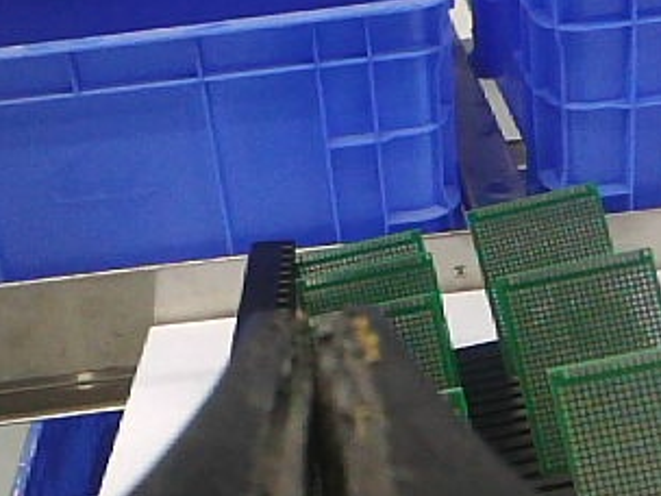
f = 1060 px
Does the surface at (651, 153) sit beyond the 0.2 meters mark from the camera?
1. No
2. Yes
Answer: 2.
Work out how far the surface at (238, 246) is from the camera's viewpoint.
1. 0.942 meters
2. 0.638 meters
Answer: 2.
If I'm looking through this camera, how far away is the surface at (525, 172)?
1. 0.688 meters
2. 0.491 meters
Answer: 1.
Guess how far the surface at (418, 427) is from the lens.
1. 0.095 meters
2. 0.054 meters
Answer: 1.
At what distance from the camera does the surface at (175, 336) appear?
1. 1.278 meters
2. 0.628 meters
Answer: 2.
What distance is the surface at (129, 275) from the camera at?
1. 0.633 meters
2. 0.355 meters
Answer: 1.
